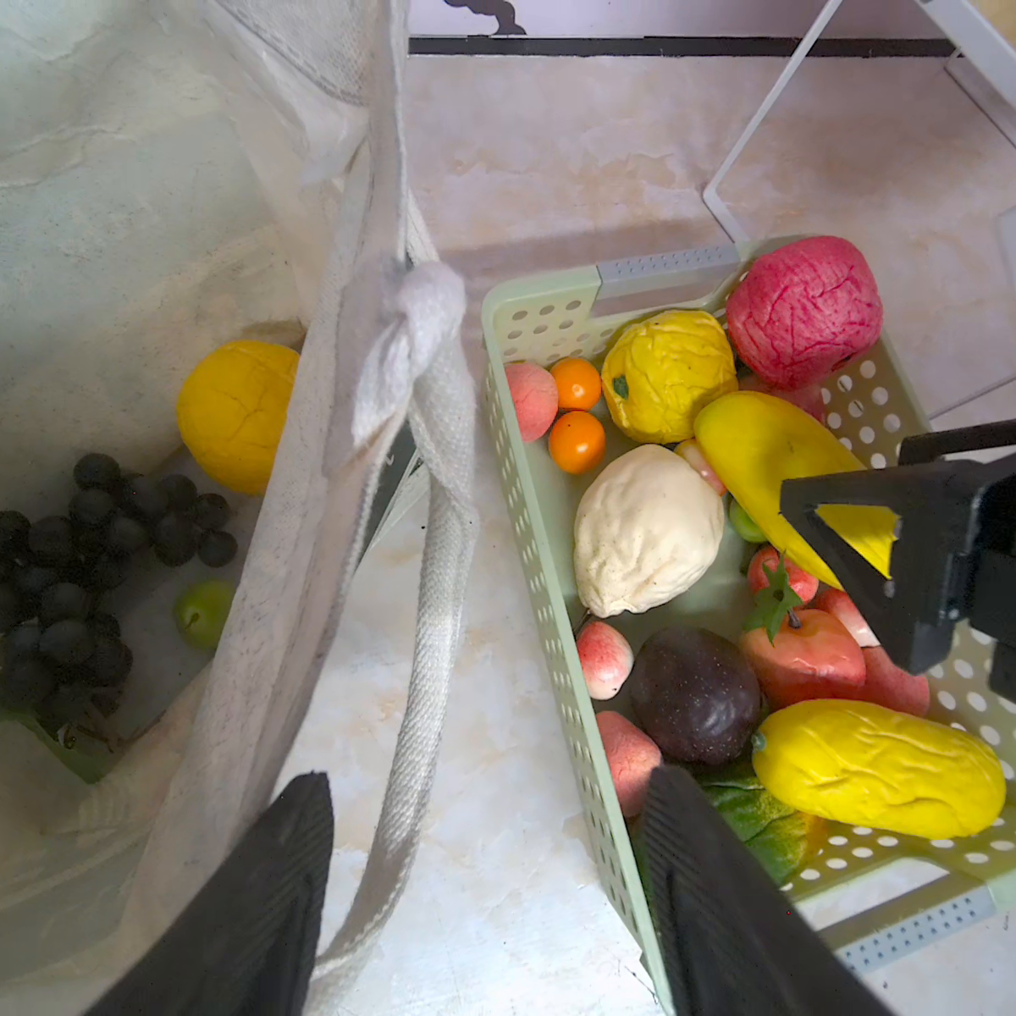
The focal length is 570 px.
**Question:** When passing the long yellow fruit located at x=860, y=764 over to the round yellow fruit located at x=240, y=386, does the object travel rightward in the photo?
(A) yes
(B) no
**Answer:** (B)

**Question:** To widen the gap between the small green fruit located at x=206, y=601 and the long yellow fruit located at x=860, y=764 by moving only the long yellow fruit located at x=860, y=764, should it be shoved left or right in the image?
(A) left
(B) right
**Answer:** (B)

